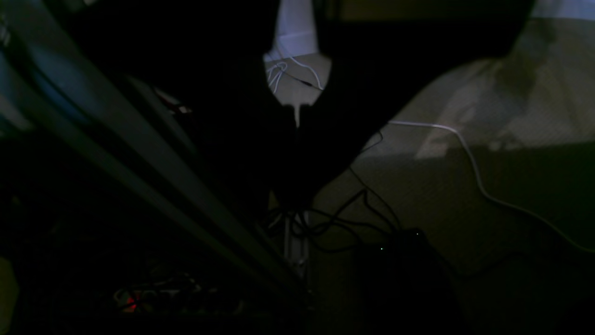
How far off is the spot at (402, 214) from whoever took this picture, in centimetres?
~61.2 cm.
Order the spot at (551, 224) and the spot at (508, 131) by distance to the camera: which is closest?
The spot at (551, 224).
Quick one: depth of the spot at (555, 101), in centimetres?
~72.9 cm.
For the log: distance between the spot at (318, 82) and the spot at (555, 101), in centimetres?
~71.4 cm.
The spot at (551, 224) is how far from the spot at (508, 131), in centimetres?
~27.3 cm.
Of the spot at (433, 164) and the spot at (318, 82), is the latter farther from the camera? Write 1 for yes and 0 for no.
1
